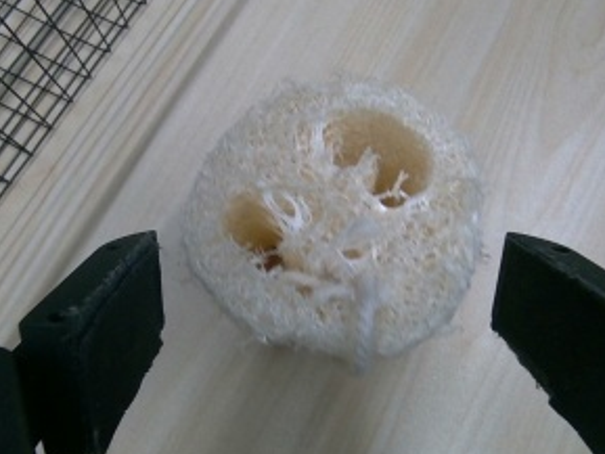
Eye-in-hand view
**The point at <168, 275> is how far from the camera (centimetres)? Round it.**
roughly 17 centimetres

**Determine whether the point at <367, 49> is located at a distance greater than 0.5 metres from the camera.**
no

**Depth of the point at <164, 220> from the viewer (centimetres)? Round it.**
roughly 17 centimetres

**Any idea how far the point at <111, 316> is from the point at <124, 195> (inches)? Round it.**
roughly 4 inches

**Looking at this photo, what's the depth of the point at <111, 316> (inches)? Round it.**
roughly 3 inches

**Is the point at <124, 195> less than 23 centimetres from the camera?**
yes

